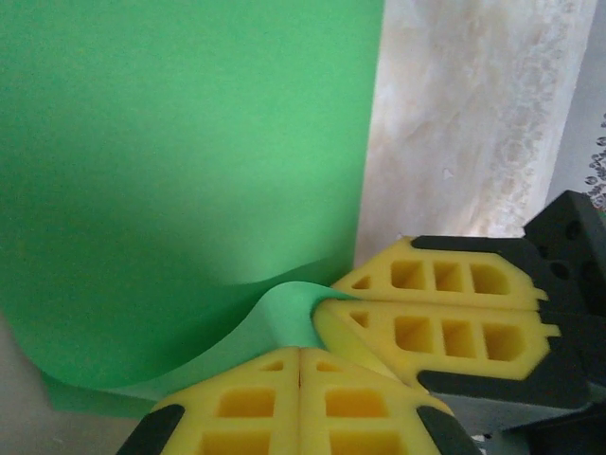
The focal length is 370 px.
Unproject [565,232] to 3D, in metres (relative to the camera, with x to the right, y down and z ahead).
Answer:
(0.093, 0.001, 0.128)

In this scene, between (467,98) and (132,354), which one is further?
(467,98)

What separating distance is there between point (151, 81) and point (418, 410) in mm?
74

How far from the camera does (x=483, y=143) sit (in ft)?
0.754

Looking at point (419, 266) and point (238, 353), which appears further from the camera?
point (419, 266)

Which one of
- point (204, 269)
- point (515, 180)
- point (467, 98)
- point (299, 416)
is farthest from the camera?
point (515, 180)

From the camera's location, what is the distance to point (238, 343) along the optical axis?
9.5cm

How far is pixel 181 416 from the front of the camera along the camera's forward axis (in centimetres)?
6.1

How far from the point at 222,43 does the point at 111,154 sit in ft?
0.105

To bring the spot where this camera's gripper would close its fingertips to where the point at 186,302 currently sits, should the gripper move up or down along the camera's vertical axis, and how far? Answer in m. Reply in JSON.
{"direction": "up", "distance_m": 0.018}

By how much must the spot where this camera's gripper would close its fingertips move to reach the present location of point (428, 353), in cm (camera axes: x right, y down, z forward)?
(3.5, -0.1, 0.7)

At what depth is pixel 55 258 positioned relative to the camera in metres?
0.061

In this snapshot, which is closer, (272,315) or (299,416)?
(299,416)

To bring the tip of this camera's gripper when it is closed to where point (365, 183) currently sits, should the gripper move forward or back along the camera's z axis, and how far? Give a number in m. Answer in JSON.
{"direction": "forward", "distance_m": 0.038}

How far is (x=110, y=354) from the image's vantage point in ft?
0.239

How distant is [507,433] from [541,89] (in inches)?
12.18

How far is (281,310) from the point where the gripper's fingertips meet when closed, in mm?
18

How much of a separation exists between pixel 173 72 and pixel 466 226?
225 millimetres

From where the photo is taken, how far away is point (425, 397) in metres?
0.067

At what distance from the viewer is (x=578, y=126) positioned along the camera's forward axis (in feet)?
1.801

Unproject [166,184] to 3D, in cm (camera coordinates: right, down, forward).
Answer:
(-2.6, -0.9, 7.3)

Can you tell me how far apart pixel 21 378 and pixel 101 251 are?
0.024m

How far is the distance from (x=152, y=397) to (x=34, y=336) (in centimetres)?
3.0

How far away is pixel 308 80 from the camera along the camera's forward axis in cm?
9.6

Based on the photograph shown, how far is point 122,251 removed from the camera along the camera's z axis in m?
0.070

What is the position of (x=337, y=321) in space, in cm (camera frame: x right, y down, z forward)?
(1.2, 2.6, 10.9)

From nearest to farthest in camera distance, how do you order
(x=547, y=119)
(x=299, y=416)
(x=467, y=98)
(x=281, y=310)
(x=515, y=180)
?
(x=299, y=416) → (x=281, y=310) → (x=467, y=98) → (x=515, y=180) → (x=547, y=119)
